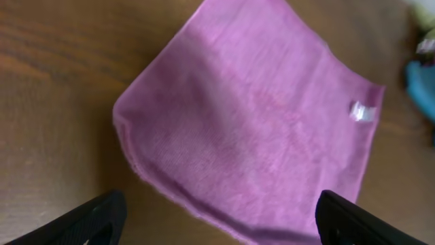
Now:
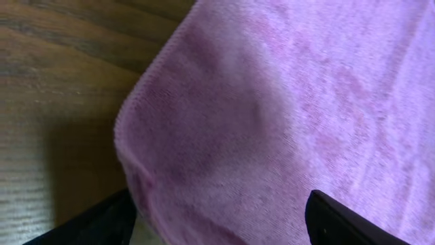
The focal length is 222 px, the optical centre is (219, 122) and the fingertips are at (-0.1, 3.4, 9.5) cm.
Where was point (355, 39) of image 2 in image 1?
[271, 72]
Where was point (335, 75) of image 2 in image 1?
[256, 93]
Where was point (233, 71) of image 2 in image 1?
[184, 85]
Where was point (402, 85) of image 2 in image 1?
[309, 103]
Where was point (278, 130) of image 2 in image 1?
[213, 123]
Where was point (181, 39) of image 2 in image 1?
[153, 67]
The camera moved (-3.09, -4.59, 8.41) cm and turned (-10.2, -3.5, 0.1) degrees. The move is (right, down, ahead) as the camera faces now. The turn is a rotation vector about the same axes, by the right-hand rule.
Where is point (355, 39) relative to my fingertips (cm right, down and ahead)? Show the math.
Same point in image 1: (271, 72)
Lens distortion: small
Without the rotation = (271, 72) rotated by (10.2, 3.5, -0.1) degrees = (289, 27)
Disparity in x = 289 - 355 = -66 px
Pixels from centre = 289 - 219 = 70 px
Depth = (focal length × move right - pixels from centre × move ahead) / disparity = (222 × (-3.09) - 70 × 8.41) / (-66) = (-685.98 - 588.7) / (-66) = -1274.68 / (-66) = 19.3 cm
Right of the camera ≈ 12.0 cm
Down from the camera ≈ -7.3 cm
From the fingertips = (right, down, depth) - fingertips = (12.0, -7.3, 19.3) - (-0.1, 3.4, 9.5) = (12.1, -10.7, 9.8) cm
Between the fingers? no
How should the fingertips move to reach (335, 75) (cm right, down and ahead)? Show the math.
Same point in image 1: (256, 93)
Lens distortion: small
Without the rotation = (256, 93) rotated by (10.2, 3.5, -0.1) degrees = (272, 51)
Disparity in x = 272 - 335 = -63 px
Pixels from centre = 272 - 219 = 53 px
Depth = (focal length × move right - pixels from centre × move ahead) / disparity = (222 × (-3.09) - 53 × 8.41) / (-63) = (-685.98 - 445.73) / (-63) = -1131.71 / (-63) = 18.0 cm
Right of the camera = (x - centre x) × depth / focal length = (335 - 219) × 18.0 / 222 = 9.4 cm
Down from the camera = (y - centre y) × depth / focal length = (75 - 122) × 18.0 / 222 = -3.8 cm
From the fingertips = (right, down, depth) - fingertips = (9.4, -3.8, 18.0) - (-0.1, 3.4, 9.5) = (9.5, -7.2, 8.5) cm
Between the fingers? no
